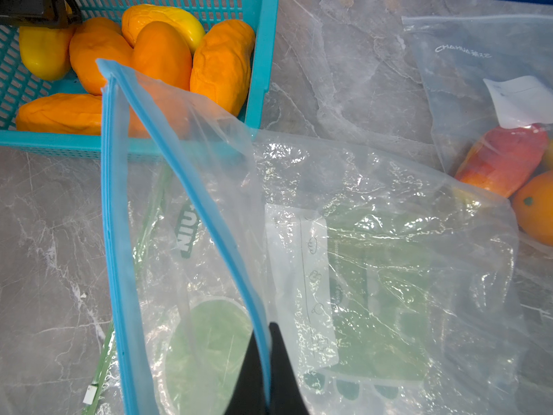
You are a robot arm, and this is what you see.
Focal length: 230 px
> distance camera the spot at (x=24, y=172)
11.8 inches
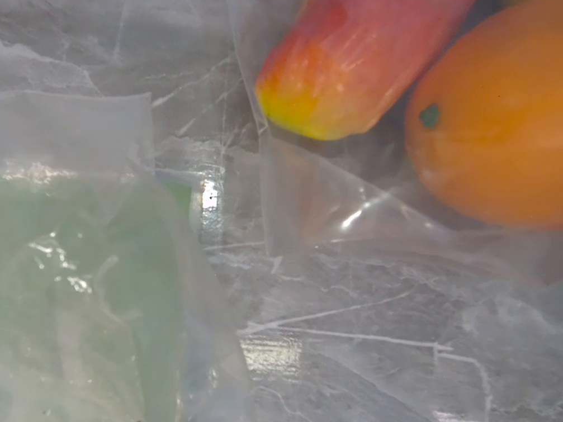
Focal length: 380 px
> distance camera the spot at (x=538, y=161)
5.6 inches
